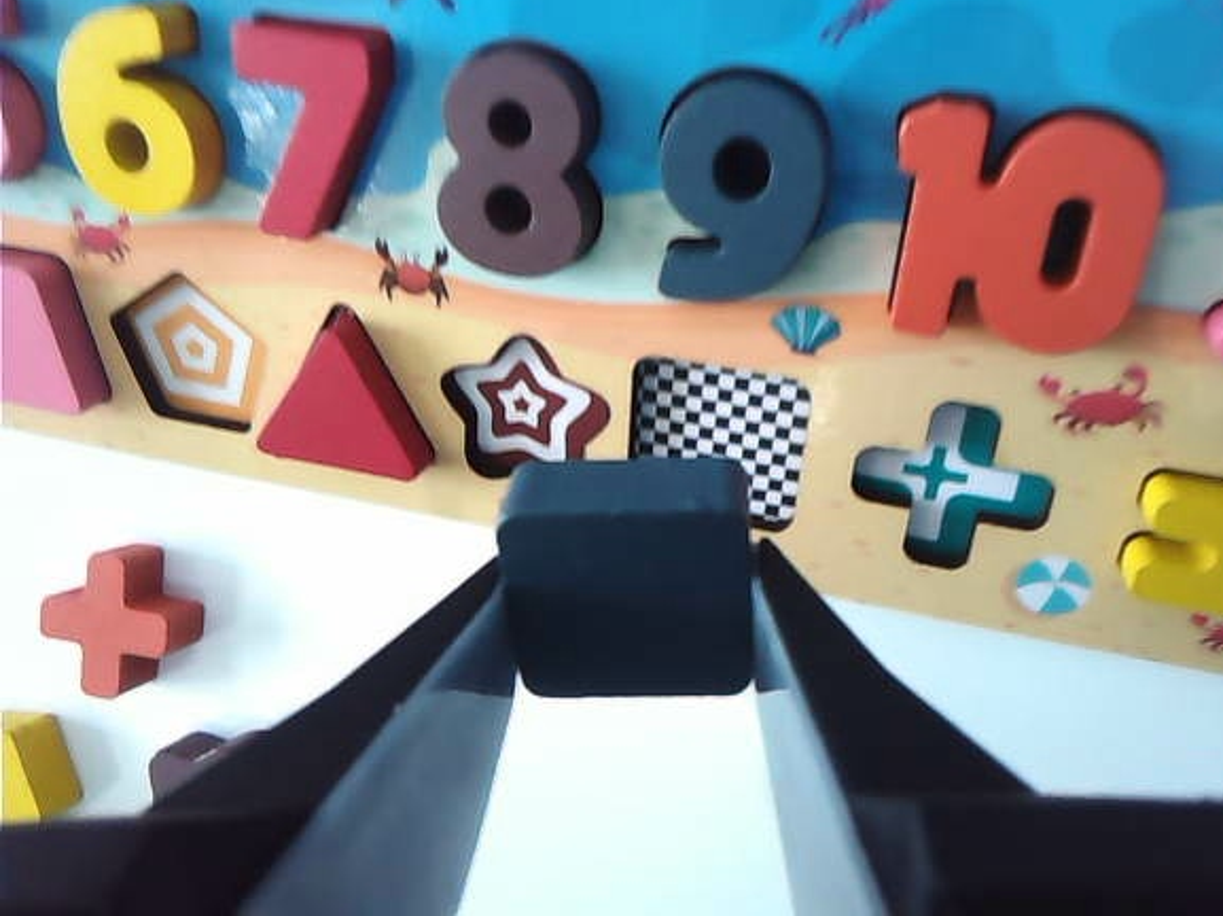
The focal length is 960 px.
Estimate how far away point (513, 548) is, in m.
0.12
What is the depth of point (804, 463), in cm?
20.2
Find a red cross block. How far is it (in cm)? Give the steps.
Position in the image: (123, 624)
Edges: (87, 572), (157, 668)
Span in the image = √((157 − 87)² + (668 − 572)²) = 119 px
Actual span ≈ 3.1 cm
Depth = focal length × actual span / span in the image = 960 × 3.1 / 119 = 25.0 cm
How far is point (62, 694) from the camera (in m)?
0.27
